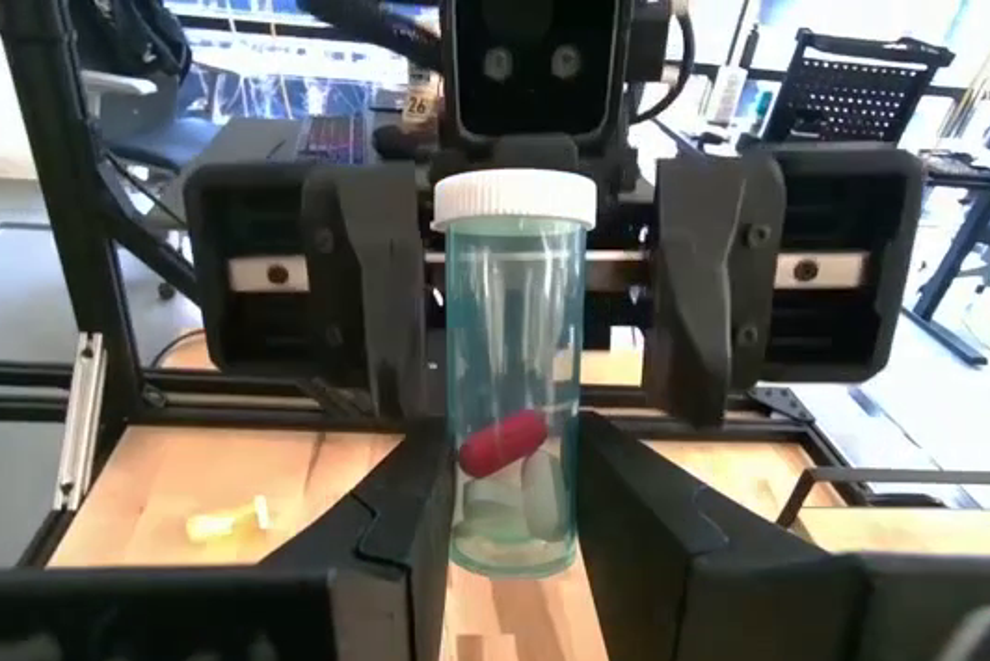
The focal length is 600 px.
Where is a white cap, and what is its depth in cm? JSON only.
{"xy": [553, 194], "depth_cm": 10.0}
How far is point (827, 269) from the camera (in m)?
0.153
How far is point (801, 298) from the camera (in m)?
0.157
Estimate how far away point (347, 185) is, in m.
0.140
